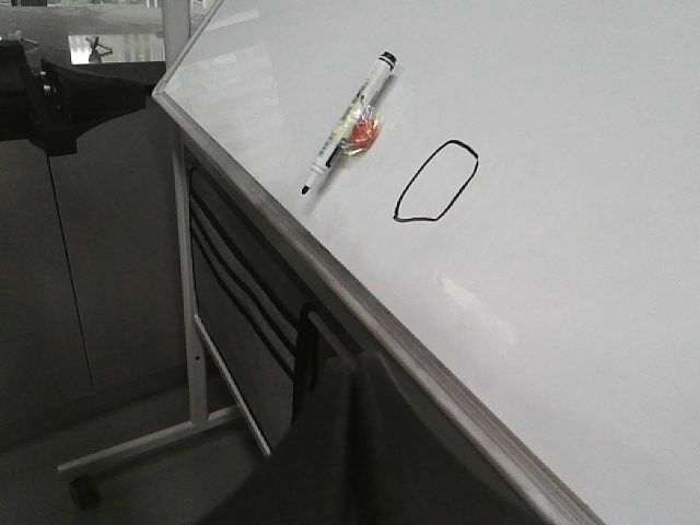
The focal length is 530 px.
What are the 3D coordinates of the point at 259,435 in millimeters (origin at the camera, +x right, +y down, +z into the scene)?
(-142, 277, 806)

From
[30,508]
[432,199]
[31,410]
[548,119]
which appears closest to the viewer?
[548,119]

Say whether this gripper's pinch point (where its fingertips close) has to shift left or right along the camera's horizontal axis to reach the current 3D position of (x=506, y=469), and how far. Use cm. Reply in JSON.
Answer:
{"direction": "right", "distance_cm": 7.7}

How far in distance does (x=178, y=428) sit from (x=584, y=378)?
1.15 metres

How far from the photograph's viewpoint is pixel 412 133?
1.386ft

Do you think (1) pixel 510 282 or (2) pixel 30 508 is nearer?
(1) pixel 510 282

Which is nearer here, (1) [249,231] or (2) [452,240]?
(2) [452,240]

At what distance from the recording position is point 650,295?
0.27 m

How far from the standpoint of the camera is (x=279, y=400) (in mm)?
692

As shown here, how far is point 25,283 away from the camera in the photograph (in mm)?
1033

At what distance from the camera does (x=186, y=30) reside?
79.4 centimetres

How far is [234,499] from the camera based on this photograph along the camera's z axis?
0.216 ft

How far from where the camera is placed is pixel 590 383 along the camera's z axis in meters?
0.27

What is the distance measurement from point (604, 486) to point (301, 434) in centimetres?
22.6

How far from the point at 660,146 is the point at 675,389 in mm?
131

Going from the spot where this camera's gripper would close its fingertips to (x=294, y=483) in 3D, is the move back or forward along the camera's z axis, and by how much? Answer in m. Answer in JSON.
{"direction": "back", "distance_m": 0.048}

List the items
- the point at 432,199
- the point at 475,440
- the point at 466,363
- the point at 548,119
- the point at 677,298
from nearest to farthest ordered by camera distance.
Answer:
the point at 677,298
the point at 475,440
the point at 466,363
the point at 548,119
the point at 432,199

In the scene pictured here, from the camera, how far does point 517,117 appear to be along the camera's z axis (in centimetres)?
36.3

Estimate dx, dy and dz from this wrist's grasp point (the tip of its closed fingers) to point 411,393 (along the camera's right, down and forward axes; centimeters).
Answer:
(3.6, 5.9, 22.5)

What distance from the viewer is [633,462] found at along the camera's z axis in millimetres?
247

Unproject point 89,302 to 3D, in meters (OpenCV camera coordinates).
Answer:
(-0.554, 0.107, 1.127)

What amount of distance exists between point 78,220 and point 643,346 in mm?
1014

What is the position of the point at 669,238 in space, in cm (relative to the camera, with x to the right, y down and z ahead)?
(16.0, -0.6, 27.4)

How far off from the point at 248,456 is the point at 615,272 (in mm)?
1165

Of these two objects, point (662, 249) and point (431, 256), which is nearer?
point (662, 249)

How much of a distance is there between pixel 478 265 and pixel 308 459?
0.913 feet

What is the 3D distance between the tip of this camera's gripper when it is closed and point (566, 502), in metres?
0.19
